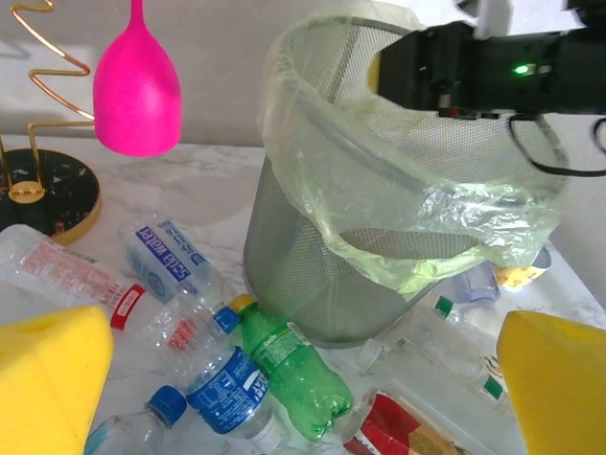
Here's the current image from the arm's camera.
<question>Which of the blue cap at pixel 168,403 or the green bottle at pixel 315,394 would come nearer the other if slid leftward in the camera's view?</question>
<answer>The green bottle</answer>
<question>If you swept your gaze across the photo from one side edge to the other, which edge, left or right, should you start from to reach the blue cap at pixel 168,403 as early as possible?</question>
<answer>Left</answer>
